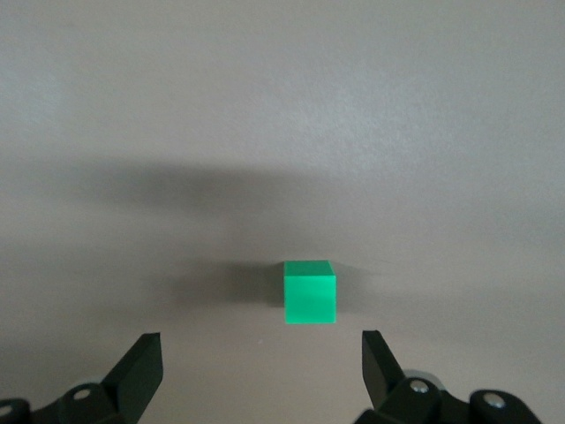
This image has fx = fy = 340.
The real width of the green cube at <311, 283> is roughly 3.3 cm.
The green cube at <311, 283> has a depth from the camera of 22.1 cm.
